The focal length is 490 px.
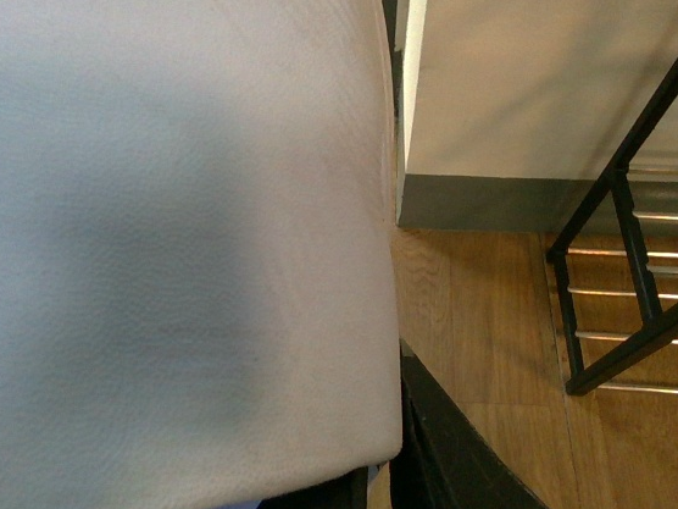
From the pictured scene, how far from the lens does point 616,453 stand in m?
0.563

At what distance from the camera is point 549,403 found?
1.932 ft

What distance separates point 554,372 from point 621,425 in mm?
91

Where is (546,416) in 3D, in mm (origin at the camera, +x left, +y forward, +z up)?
(-247, 582, -193)

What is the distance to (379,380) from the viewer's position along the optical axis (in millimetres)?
78

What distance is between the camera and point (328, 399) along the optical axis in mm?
70

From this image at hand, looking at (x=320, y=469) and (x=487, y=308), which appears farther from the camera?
(x=487, y=308)

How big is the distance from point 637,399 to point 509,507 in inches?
25.42

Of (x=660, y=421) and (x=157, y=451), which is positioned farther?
(x=660, y=421)

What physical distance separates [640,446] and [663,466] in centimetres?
2.9

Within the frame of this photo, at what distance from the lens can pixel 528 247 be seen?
692 mm

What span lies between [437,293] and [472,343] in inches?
3.15

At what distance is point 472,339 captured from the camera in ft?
2.048

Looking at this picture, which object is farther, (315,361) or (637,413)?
(637,413)

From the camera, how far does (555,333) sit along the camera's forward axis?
2.045ft

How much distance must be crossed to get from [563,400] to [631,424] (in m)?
0.078

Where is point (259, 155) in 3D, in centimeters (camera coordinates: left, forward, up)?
(1.1, 6.6, 1.3)

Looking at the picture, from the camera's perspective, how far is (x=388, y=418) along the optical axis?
0.241ft

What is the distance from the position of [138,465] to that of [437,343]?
58.7 centimetres

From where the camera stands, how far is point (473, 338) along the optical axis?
2.052 ft

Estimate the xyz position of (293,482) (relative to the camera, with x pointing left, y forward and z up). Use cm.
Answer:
(0.6, 6.2, -2.9)
